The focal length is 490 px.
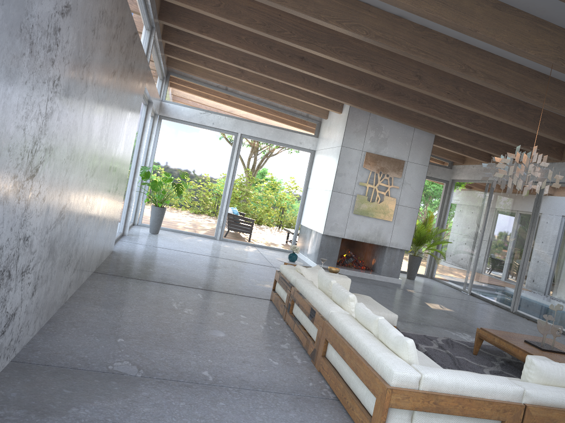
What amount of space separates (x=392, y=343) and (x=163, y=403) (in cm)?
159

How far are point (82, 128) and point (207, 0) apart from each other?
3.61 metres

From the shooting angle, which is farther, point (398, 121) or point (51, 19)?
point (398, 121)

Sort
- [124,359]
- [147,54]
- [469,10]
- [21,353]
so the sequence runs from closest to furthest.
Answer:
[21,353], [124,359], [469,10], [147,54]

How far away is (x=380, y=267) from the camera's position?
1094 centimetres

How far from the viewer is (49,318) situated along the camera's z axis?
4.15 m

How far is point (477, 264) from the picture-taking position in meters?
11.5

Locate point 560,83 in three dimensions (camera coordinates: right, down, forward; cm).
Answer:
(374, -173, 658)

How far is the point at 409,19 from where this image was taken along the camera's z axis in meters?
6.07

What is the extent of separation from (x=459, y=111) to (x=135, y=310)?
674cm

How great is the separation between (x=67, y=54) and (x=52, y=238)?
1.38 metres

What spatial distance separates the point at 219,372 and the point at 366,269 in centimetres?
797

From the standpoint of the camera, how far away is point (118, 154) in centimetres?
633

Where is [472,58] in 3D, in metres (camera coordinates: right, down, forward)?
(2.44, -1.98, 6.30)

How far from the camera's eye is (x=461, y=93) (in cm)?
759

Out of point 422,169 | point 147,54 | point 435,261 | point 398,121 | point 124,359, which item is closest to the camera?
point 124,359

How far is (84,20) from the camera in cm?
339

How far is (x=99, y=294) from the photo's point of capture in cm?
521

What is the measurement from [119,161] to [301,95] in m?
5.16

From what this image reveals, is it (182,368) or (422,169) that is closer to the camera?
(182,368)

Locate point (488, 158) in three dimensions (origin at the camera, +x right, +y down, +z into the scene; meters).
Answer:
(4.85, -1.26, 11.55)

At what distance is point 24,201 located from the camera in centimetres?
286

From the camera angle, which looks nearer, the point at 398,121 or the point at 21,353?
the point at 21,353
